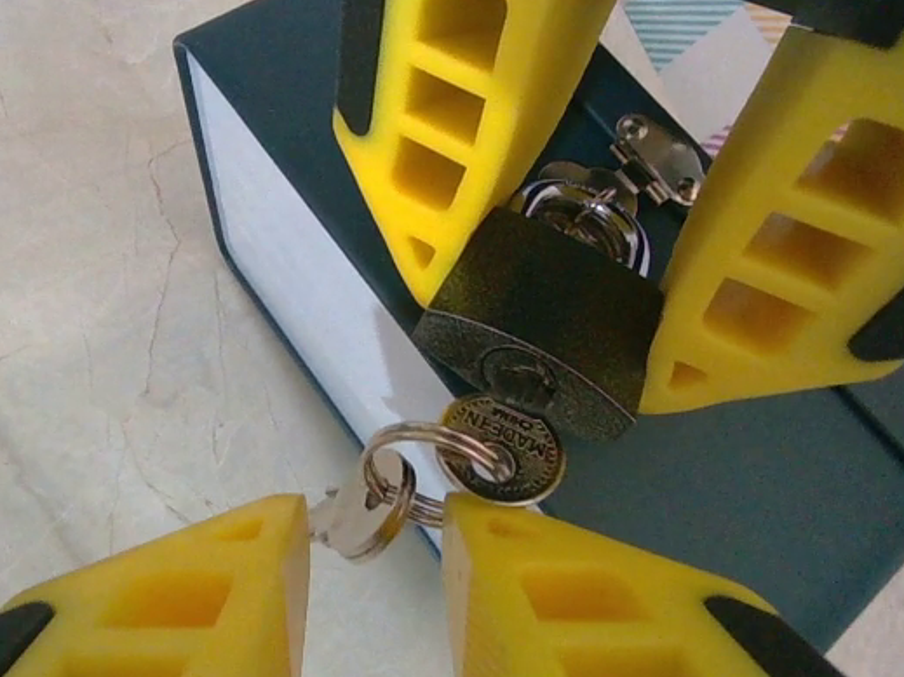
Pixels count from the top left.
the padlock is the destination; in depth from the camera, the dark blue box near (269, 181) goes closer
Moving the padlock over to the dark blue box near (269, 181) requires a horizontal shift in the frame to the left.
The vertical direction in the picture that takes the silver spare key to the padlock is up.
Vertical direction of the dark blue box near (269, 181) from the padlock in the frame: up
